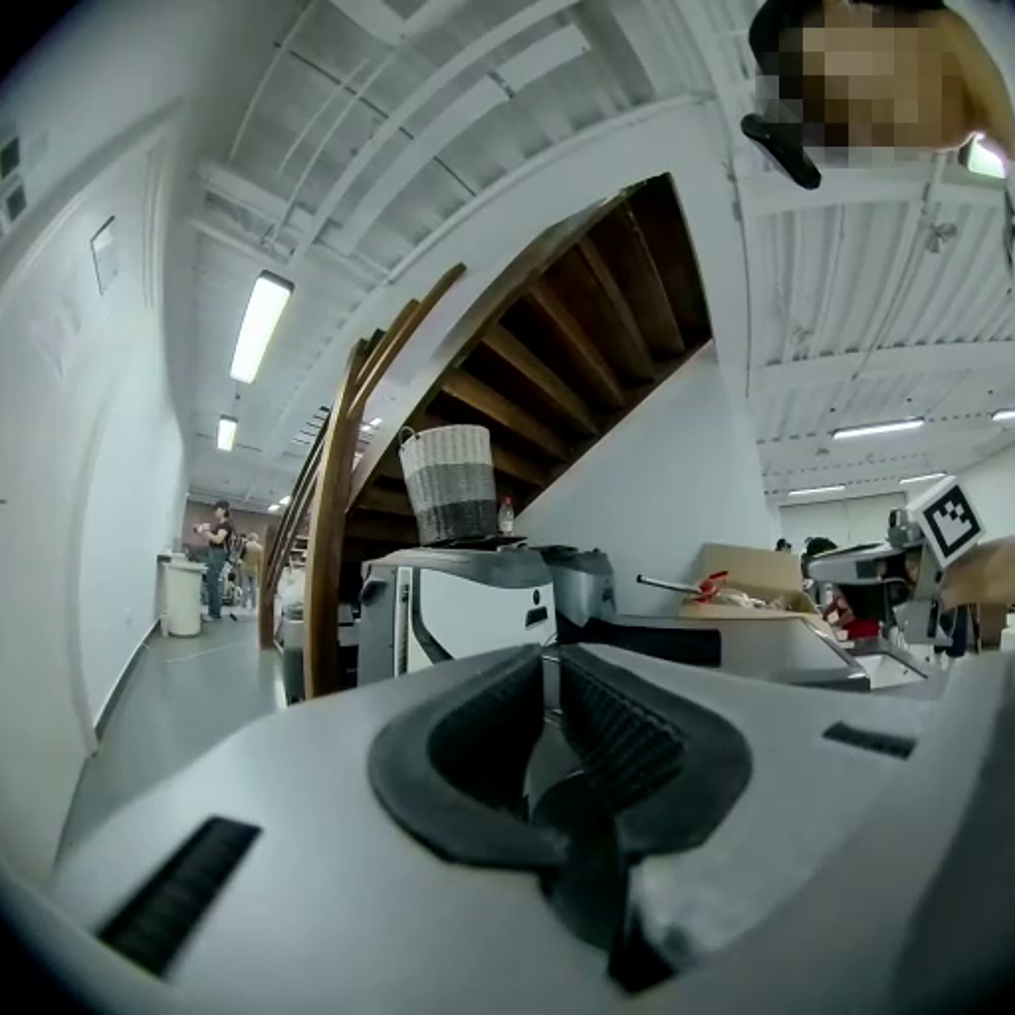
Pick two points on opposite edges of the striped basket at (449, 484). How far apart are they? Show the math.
Physical span ~ 33.6 cm
Edges: (407, 490), (494, 479)
Span in the image = sqrt((494 - 407)**2 + (490 - 479)**2) = 88 px
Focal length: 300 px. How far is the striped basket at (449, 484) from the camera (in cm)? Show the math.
Distance = focal length * physical span / span in the image = 300 * 33.6 / 88 = 114.5 cm
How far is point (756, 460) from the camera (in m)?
2.288
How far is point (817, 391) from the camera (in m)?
2.347
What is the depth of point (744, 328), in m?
1.497
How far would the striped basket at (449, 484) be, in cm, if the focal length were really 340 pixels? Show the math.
Distance = focal length * physical span / span in the image = 340 * 33.6 / 88 = 129.8 cm
